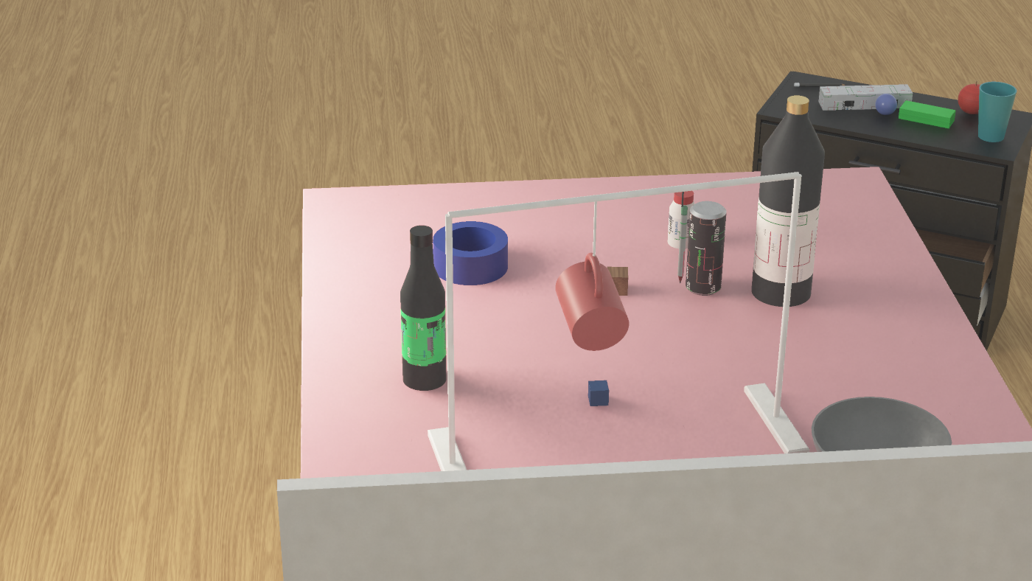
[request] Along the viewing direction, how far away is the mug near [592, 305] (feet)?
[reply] 7.4 ft
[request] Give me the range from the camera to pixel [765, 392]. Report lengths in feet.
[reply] 8.3 ft
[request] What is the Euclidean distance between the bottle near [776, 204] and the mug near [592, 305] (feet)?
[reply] 1.7 ft
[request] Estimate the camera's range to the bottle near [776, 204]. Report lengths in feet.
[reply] 8.7 ft
